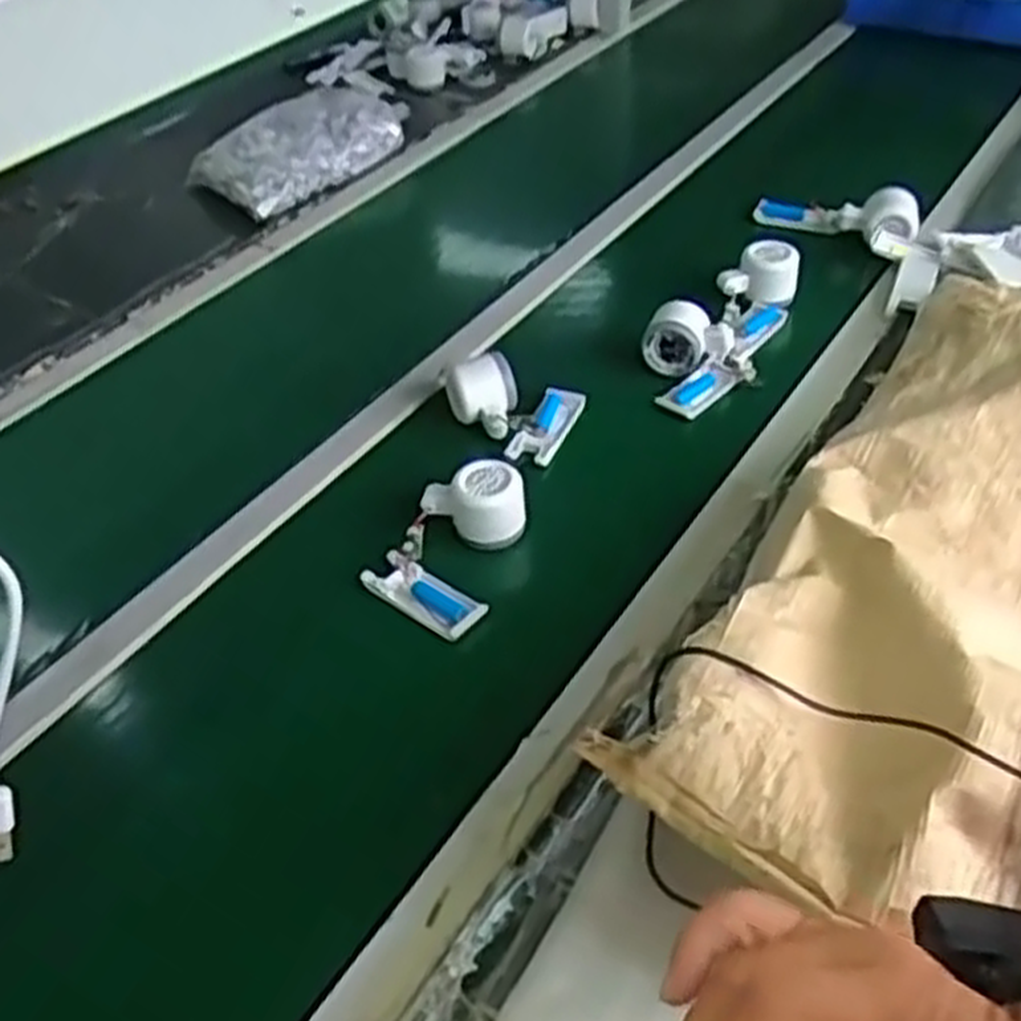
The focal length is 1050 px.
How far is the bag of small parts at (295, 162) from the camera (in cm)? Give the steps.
Edges: (211, 190), (388, 102)
True span ≈ 26.5 cm
Span in the image = √((388 − 211)² + (190 − 102)²) = 198 px
Distance = focal length × true span ÷ span in the image = 1050 × 26.5 ÷ 198 = 140.5 cm
